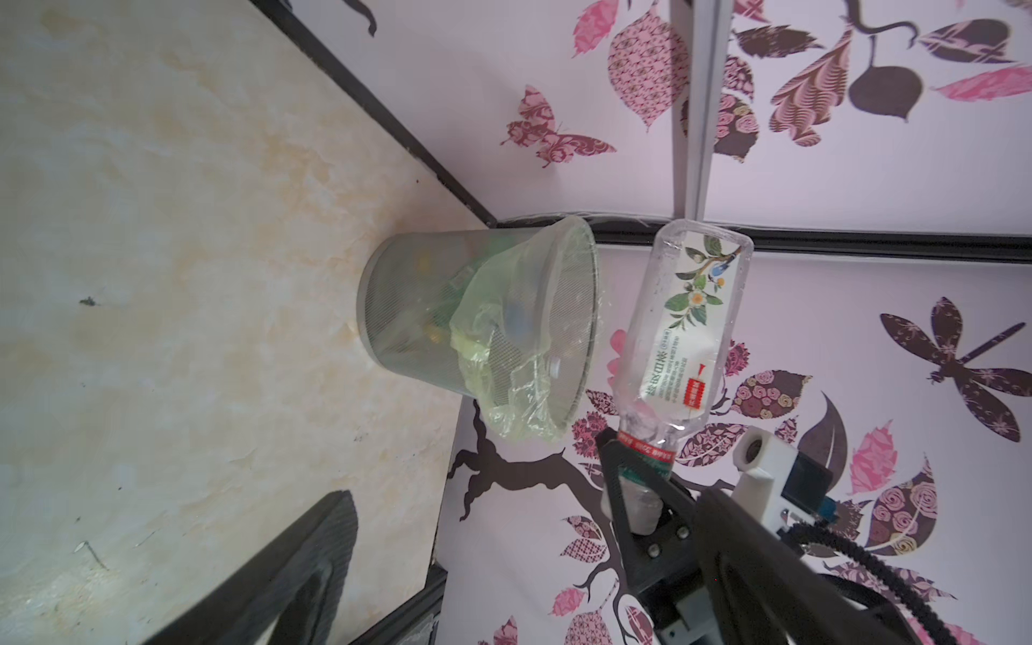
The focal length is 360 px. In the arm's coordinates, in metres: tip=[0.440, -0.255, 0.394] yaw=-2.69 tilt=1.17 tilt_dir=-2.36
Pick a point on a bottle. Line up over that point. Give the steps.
Bottle: pixel (681, 324)
Going straight down, the gripper lands at: (2, 349)
Error right in the image ≈ 0.187 m
Error up in the image ≈ 0.015 m
Image right, in the arm's axes = (cos(yaw), sin(yaw)) = (cos(-2.69), sin(-2.69)) = (-0.900, -0.436)
Image up, in the arm's axes = (-sin(yaw), cos(yaw)) = (0.436, -0.900)
Move = error right × image right + error up × image up = 0.187 × (-0.900, -0.436) + 0.015 × (0.436, -0.900) = (-0.162, -0.095) m
Target = tip + move = (0.440, -0.255) + (-0.162, -0.095) = (0.278, -0.350) m
Distance to move = √((-0.162)² + (-0.095)²) = 0.188 m
Lined up already (within 0.02 m)? 0.188 ≥ 0.02, so no
